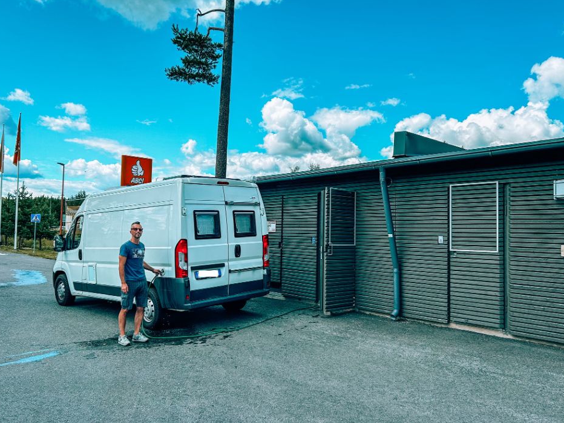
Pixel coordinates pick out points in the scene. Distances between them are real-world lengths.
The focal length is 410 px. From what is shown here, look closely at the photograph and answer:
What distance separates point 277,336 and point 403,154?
15.7 ft

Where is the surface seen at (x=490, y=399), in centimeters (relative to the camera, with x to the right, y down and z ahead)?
(216, 195, 423)

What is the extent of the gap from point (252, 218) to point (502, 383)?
4.67 meters

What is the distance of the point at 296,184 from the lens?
33.1 ft

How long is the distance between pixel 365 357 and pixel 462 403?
157 cm

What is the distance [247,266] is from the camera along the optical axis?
739 cm

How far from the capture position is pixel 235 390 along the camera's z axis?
435 cm

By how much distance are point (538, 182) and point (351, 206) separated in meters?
3.43

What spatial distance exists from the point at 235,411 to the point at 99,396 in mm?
1467

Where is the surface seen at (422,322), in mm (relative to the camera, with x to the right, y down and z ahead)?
(2631, 2084, 7677)

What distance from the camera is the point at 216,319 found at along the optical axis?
7.67m

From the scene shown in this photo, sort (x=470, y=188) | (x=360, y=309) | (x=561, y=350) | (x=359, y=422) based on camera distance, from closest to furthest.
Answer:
(x=359, y=422) < (x=561, y=350) < (x=470, y=188) < (x=360, y=309)

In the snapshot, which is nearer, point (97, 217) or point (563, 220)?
point (563, 220)

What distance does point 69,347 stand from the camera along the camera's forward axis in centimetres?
587

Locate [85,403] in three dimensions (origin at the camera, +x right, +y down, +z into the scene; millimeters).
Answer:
(-1934, 1896, 3948)

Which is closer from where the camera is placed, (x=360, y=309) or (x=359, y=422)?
(x=359, y=422)

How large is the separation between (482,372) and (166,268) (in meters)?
4.68

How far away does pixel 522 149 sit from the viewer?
6.24 m

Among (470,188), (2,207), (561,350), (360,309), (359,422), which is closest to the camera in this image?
(359,422)

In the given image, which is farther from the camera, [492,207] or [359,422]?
[492,207]

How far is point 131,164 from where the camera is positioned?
58.5ft

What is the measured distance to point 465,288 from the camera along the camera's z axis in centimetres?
715

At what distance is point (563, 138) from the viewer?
593cm
